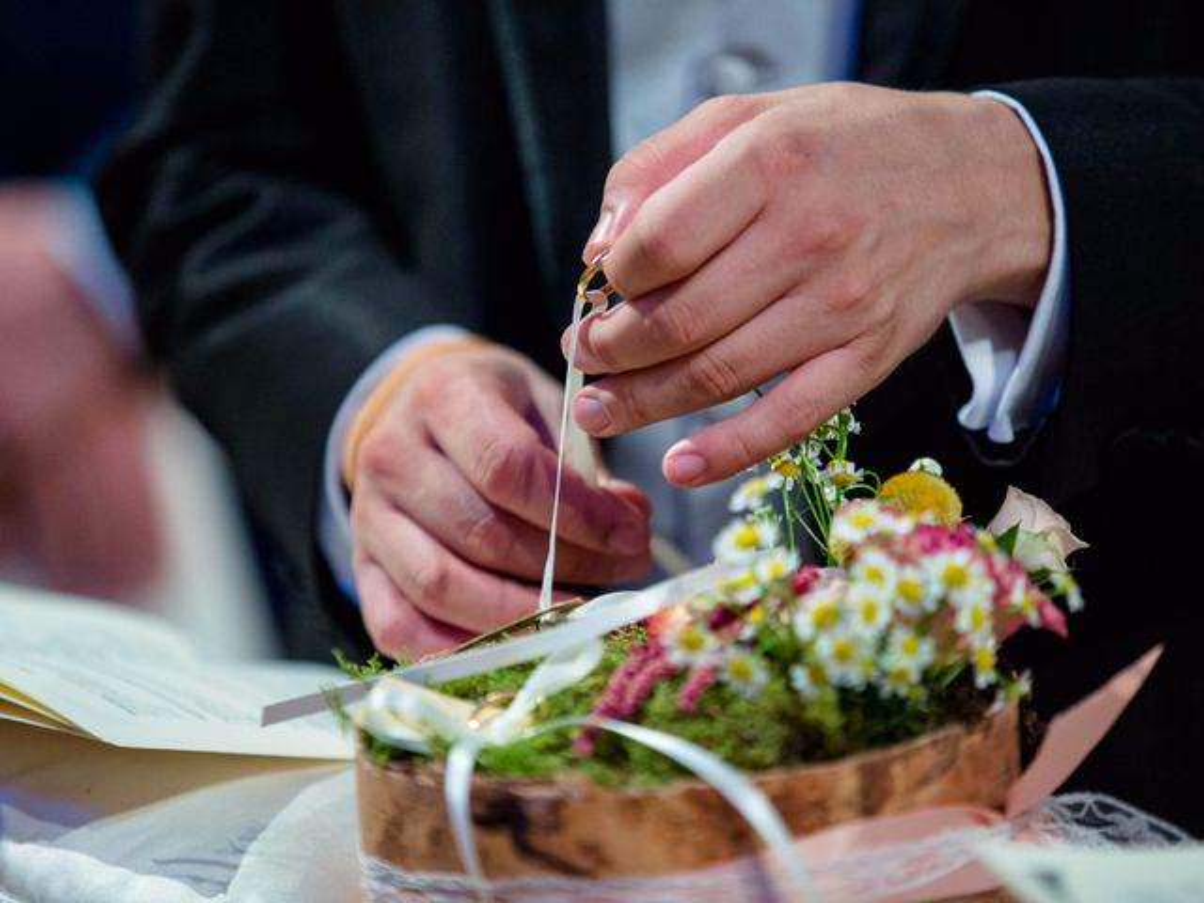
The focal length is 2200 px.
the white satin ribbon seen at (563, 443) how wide 0.6 centimeters
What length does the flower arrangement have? 16.9 centimeters
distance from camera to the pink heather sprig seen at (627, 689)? 52.0 centimeters
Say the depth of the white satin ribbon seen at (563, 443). 66.7 centimeters
